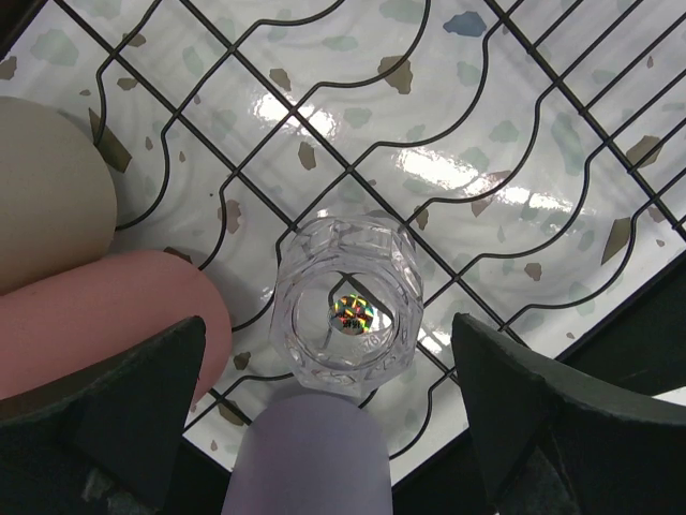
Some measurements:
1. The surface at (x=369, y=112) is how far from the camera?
About 20.3 cm from the camera.
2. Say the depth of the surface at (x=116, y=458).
9.2 cm or so.
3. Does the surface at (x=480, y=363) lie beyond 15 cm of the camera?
No
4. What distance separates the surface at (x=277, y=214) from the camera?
20.5 cm or so.
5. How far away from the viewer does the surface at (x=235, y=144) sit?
Roughly 20.7 cm from the viewpoint.
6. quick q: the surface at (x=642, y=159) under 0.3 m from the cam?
Yes
